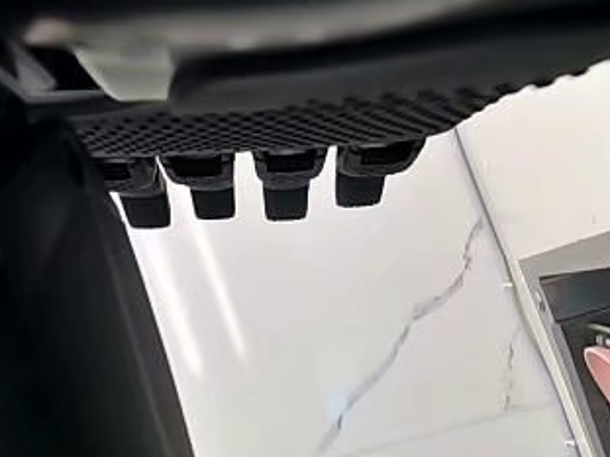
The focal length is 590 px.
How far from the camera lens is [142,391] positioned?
64 mm

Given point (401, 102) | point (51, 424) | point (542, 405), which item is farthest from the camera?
point (542, 405)

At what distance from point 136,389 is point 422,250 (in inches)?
29.00

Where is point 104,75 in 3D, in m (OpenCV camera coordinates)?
(-0.020, -0.015, 0.059)

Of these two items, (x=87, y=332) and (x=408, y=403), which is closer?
(x=87, y=332)

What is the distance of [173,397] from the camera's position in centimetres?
8.1

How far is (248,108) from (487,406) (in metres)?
0.752

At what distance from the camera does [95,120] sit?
70 mm

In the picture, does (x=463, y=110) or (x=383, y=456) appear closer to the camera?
(x=463, y=110)

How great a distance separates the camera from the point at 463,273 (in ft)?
2.514

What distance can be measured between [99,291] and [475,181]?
758mm

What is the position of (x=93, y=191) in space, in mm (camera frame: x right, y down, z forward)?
(-22, -4, 62)

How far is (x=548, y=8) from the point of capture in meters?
0.057

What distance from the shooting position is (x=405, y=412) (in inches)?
29.81

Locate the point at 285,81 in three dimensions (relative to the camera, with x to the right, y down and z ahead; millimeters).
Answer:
(-2, -14, 61)

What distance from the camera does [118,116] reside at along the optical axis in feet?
0.226

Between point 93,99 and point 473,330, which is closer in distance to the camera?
point 93,99

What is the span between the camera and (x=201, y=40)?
2.15 inches

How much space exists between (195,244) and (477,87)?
0.791 m

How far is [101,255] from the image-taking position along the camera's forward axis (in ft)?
0.199

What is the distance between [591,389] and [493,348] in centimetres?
17.5

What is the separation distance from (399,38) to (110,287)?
0.124 feet

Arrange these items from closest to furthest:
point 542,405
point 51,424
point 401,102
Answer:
point 51,424 < point 401,102 < point 542,405
